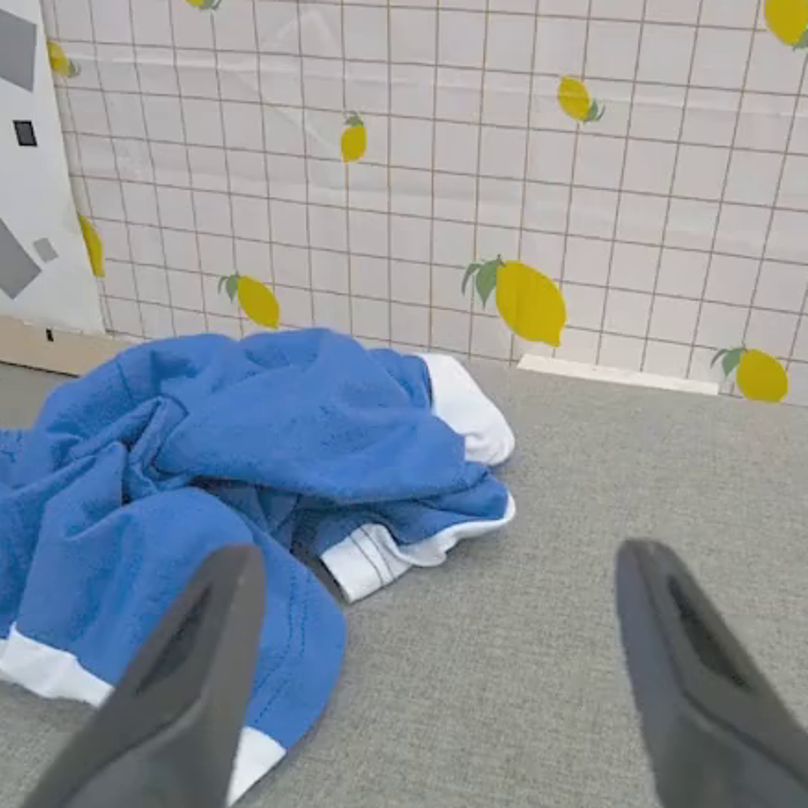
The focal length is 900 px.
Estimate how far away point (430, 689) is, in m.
0.281
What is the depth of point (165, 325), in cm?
114.0
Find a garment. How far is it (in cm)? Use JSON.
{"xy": [281, 441], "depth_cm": 29.4}
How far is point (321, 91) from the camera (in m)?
0.925
